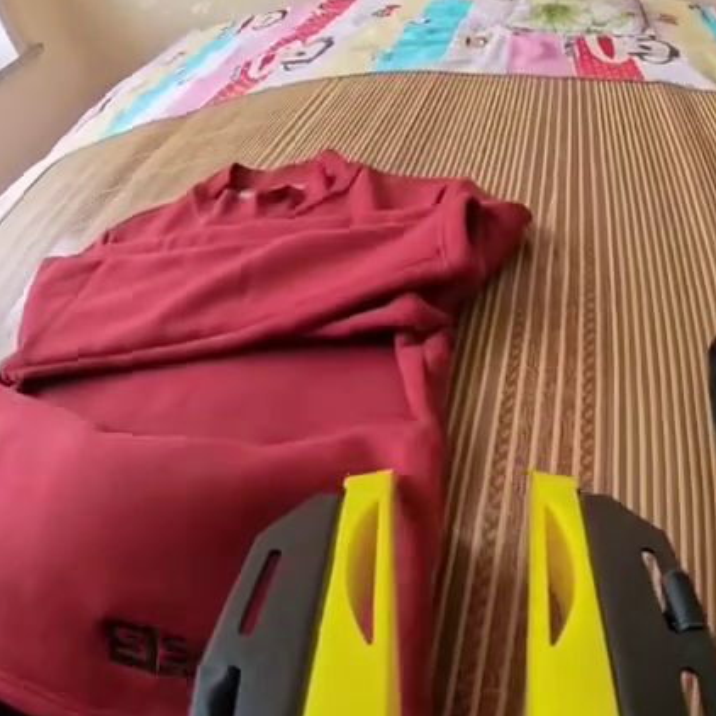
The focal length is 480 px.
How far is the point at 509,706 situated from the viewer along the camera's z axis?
17.7cm

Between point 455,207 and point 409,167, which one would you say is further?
point 409,167

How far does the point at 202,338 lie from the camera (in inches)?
14.66

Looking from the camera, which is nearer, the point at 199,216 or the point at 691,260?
the point at 691,260

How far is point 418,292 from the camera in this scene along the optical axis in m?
0.335

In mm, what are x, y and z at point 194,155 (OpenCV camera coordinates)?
(-246, -306, 692)

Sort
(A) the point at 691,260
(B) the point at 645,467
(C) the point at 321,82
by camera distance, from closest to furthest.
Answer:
(B) the point at 645,467 → (A) the point at 691,260 → (C) the point at 321,82

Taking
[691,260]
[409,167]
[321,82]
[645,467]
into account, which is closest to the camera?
[645,467]

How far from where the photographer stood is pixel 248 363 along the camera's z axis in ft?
1.157

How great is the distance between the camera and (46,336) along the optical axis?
0.432m

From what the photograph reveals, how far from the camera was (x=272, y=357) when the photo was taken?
0.351 metres

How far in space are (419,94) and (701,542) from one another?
2.152ft

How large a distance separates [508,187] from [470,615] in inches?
15.36

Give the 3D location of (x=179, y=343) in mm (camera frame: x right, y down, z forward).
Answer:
(-141, -16, 378)

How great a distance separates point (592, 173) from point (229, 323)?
0.369 metres

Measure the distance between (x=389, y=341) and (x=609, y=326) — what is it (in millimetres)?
156

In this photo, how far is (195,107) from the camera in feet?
2.825

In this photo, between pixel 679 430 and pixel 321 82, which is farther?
pixel 321 82

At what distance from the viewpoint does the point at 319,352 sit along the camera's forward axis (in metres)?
0.344

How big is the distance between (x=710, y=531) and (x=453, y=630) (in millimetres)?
155

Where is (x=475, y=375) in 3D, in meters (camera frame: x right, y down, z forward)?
(0.077, 0.010, 0.310)

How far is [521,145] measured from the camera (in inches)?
19.68

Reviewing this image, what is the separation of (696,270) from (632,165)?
17.2cm
